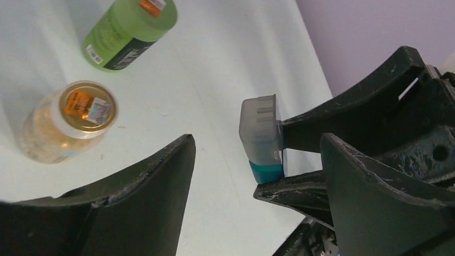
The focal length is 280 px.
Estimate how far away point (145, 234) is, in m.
0.086
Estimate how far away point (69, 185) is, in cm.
24.7
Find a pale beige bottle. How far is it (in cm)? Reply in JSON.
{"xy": [68, 123], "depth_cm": 18.0}
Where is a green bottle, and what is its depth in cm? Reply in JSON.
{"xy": [139, 17], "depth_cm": 23.1}
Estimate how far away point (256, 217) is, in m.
0.408
